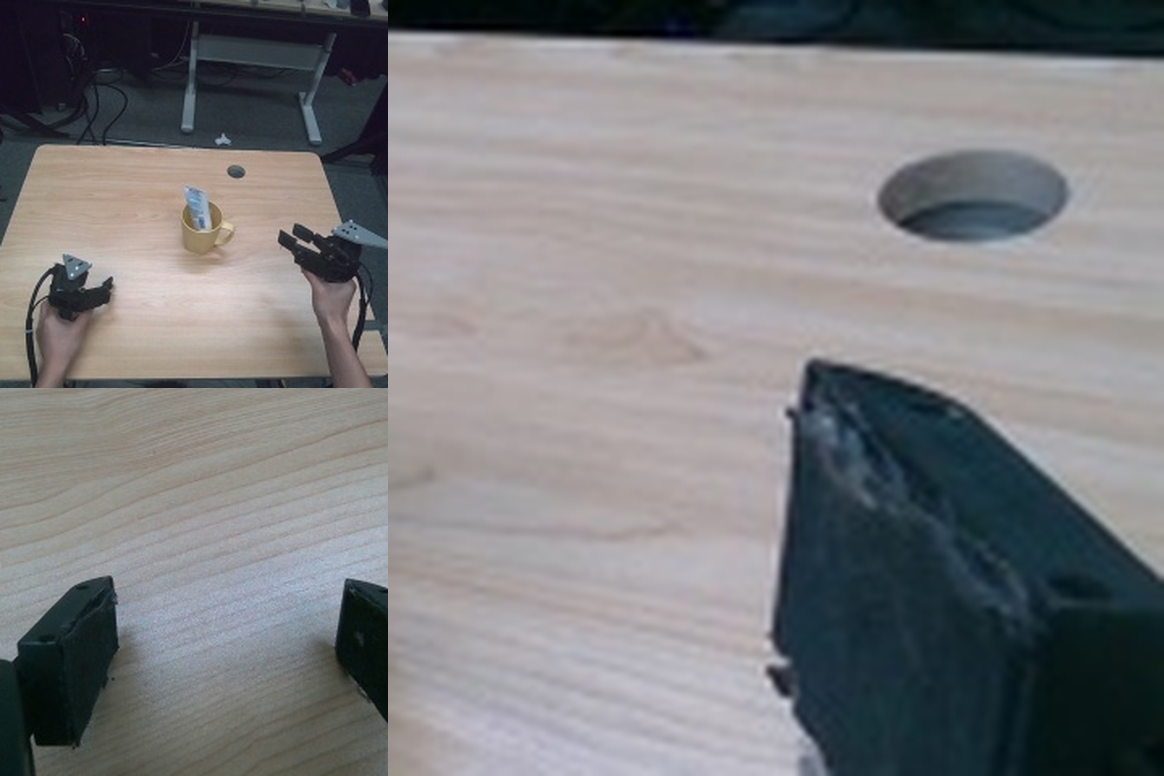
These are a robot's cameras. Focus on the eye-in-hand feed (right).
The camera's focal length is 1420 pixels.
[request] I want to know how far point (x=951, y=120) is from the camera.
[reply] About 18.3 inches
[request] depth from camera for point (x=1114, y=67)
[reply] About 18.8 inches
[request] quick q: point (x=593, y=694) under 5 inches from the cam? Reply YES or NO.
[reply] NO
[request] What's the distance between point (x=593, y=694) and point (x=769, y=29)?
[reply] About 74.6 inches
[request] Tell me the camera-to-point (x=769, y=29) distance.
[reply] About 82.4 inches
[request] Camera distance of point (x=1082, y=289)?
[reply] About 15.2 inches
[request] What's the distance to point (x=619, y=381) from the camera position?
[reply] About 14.6 inches
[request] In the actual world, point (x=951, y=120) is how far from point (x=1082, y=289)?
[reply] About 3.9 inches
